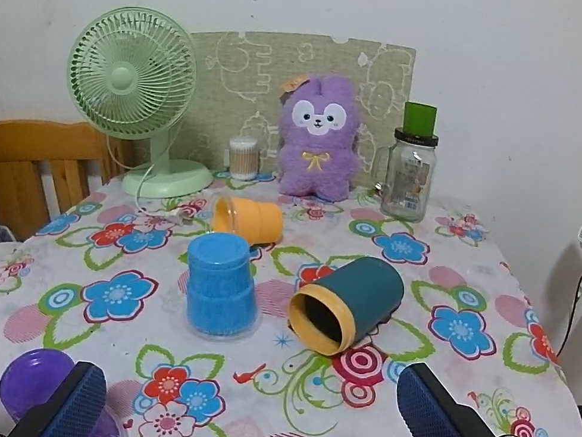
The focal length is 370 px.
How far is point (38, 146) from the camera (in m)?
0.762
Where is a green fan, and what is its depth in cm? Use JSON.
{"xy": [131, 80], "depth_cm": 46.7}
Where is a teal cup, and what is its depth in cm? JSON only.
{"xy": [347, 312], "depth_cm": 28.6}
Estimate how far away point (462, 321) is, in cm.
34.6
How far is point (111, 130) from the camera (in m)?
0.540
